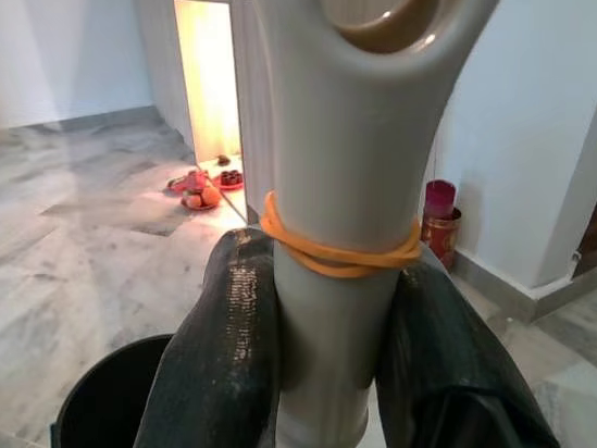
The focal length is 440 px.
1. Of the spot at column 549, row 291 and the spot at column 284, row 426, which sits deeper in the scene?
The spot at column 549, row 291.
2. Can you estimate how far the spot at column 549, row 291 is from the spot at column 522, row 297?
2.7 in.
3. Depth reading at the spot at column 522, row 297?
46.0 in.
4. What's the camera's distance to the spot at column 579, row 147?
37.1 in.
